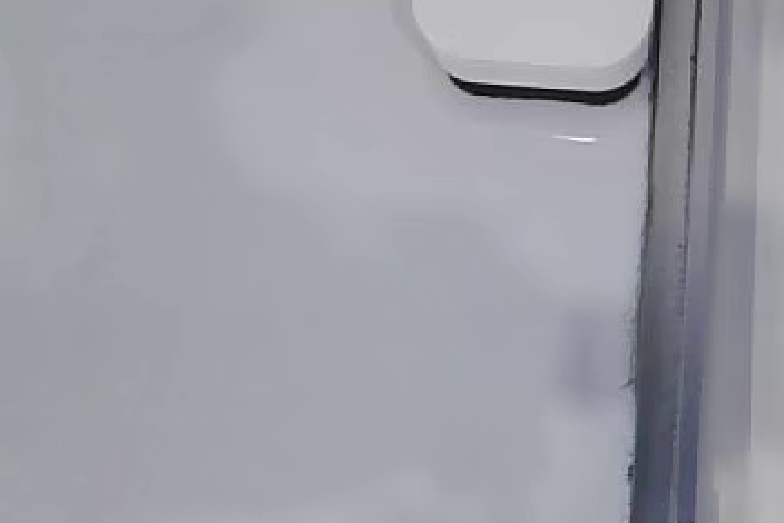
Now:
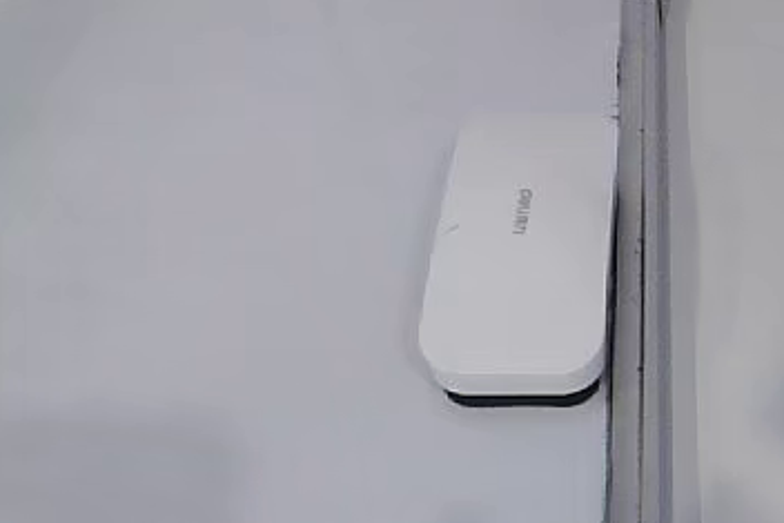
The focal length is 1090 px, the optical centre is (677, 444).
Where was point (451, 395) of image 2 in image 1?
[456, 80]
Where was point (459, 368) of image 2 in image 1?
[466, 52]
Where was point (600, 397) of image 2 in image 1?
[641, 94]
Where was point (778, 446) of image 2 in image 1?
out of view
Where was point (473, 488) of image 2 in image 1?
[484, 207]
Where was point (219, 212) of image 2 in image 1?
out of view
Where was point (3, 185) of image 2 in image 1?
out of view
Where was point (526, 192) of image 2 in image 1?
out of view
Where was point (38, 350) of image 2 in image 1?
out of view
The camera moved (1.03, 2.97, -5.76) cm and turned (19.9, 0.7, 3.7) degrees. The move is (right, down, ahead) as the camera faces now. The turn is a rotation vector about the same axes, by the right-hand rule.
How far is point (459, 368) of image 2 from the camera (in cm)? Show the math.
In image 1: (466, 52)
Lens distortion: small
Without the rotation = (466, 52) rotated by (-19.9, -0.7, -3.7) degrees = (453, 459)
Disparity in y = 459 − 368 = 91 px
Pixels from centre = 459 − 444 = 15 px
Depth = (focal length × move down − pixels from centre × move ahead) / disparity = (1090 × 2.97 − 15 × (-5.76)) / 91 = (3237.3 − (-86.4)) / 91 = 3323.7 / 91 = 36.5 cm
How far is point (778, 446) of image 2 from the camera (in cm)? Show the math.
In image 1: out of view, so can't triangulate
Depth by eye ≈ 37.1 cm
